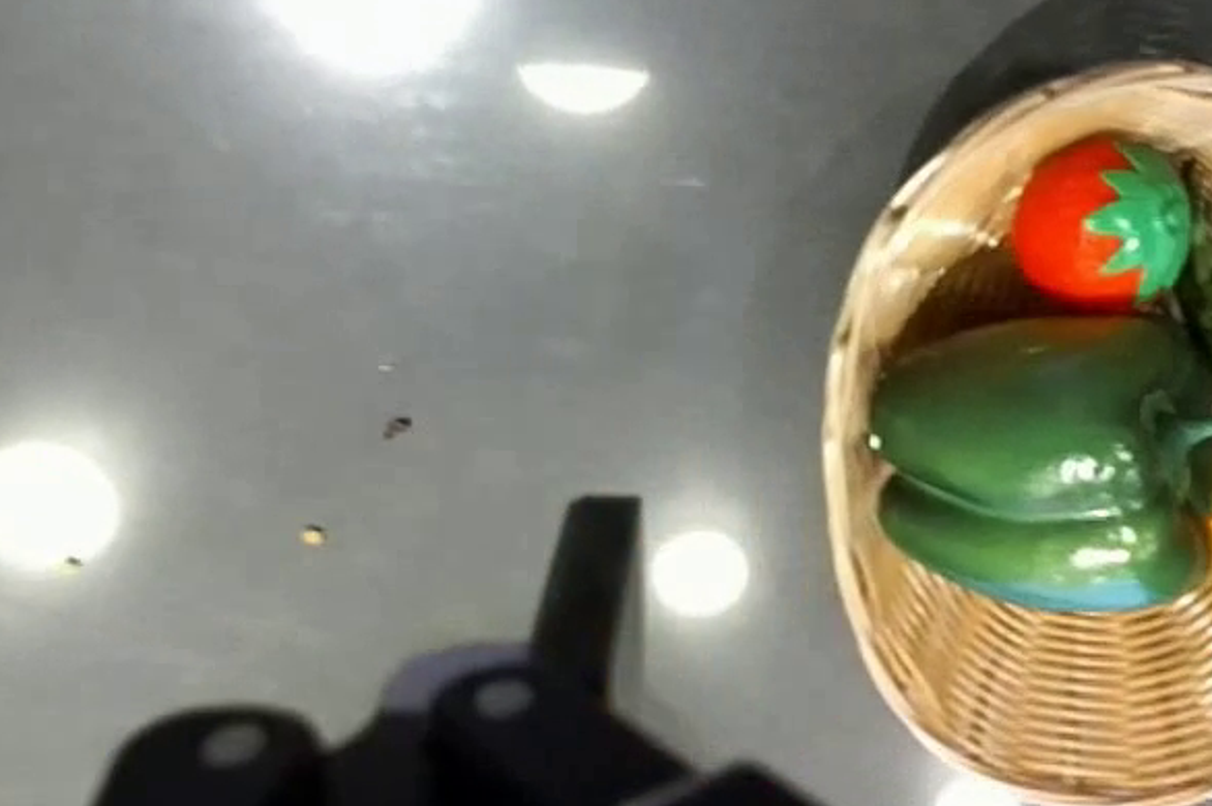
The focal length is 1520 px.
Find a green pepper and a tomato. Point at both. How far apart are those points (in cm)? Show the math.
Green pepper: at (1047, 424), depth ≈ 36.1 cm
Tomato: at (1101, 211), depth ≈ 37.0 cm
Gap in the image plane ≈ 5.4 cm
Depth gap = 37.0 − 36.1 = 0.9 cm
Straight-line distance = √(gap in the image plane² + depth gap²) = √(5.4² + 0.9²) = 5.5 cm
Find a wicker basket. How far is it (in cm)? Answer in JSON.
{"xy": [1101, 707], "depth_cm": 46.6}
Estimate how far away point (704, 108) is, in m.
0.407
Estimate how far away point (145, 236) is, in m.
0.421
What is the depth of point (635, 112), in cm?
40.7
